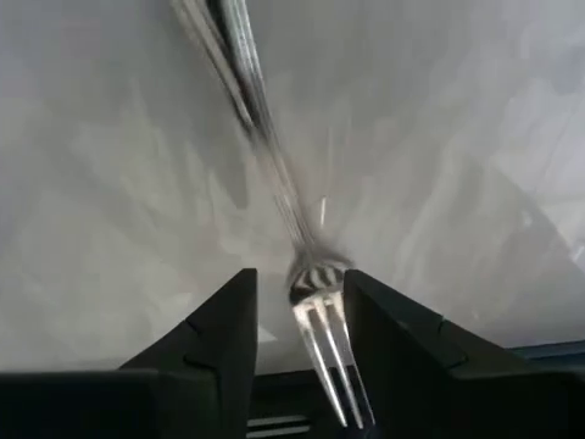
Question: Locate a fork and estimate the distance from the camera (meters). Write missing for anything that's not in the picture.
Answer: <274, 171>, 0.109 meters

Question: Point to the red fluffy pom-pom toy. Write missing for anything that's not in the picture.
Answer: missing

